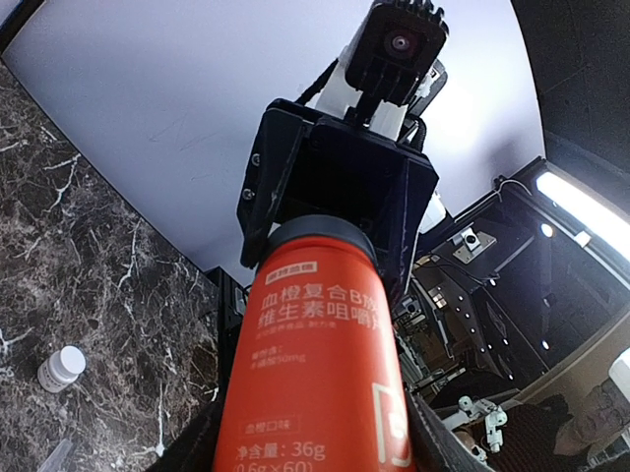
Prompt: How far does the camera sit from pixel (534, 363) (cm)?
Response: 374.5 cm.

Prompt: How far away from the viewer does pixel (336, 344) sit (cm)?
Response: 8.1 cm.

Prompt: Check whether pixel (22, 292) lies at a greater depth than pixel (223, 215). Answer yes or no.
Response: No.

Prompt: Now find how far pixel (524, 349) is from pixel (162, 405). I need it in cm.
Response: 504.6 cm.

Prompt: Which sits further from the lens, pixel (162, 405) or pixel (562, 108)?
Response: Pixel (562, 108).

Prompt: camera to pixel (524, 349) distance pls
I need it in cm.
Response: 395.1 cm.

